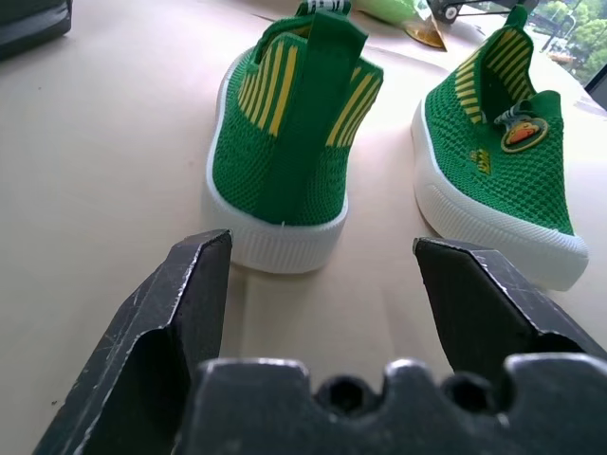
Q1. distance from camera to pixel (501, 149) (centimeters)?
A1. Approx. 19.1 centimeters

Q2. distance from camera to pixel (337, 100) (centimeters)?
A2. Approx. 10.1 centimeters

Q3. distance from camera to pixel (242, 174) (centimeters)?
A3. Approx. 11.7 centimeters

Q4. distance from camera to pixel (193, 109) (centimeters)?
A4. Approx. 18.2 centimeters

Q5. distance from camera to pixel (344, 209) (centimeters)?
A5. Approx. 13.7 centimeters

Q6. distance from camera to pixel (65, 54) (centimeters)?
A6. Approx. 18.4 centimeters

